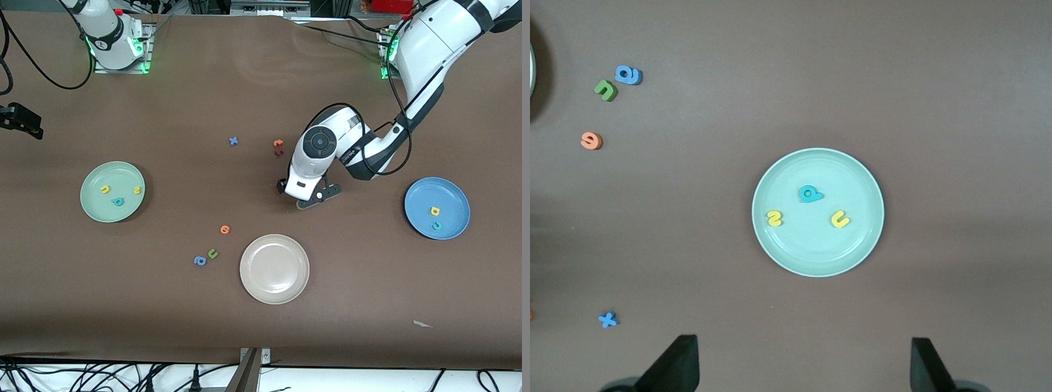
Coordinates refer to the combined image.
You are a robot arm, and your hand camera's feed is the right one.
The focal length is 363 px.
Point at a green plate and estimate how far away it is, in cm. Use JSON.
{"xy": [821, 250], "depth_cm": 57.8}
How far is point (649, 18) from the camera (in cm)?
52.0
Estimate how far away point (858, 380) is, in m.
0.628
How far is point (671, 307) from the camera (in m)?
0.608
